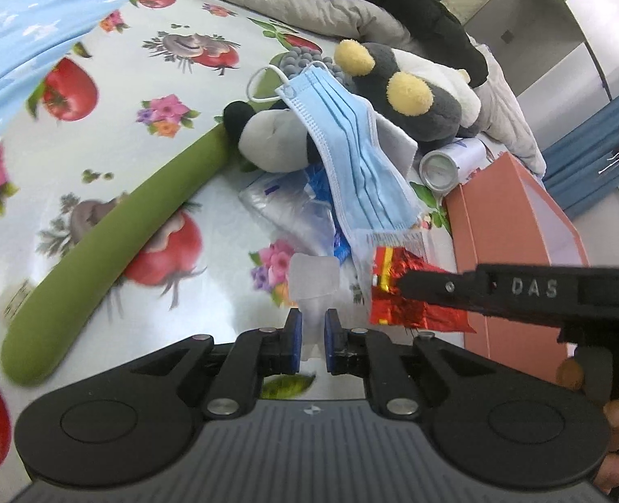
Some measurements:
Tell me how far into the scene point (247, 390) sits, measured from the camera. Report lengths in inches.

2.7 in

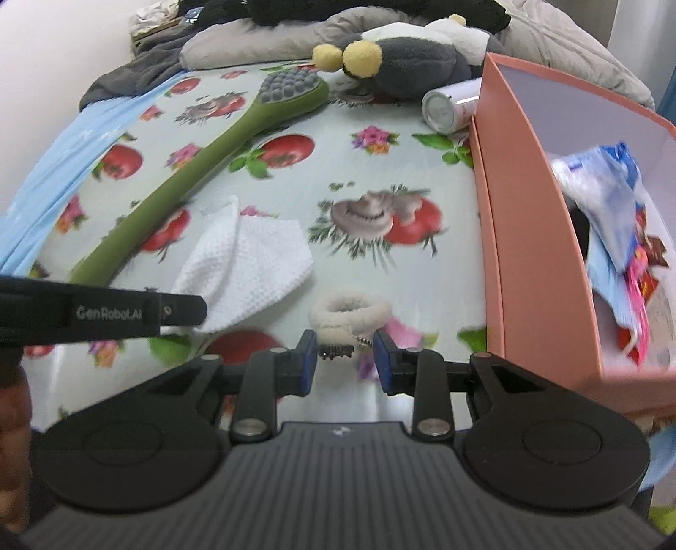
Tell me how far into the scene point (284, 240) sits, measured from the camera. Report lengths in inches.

9.5 in

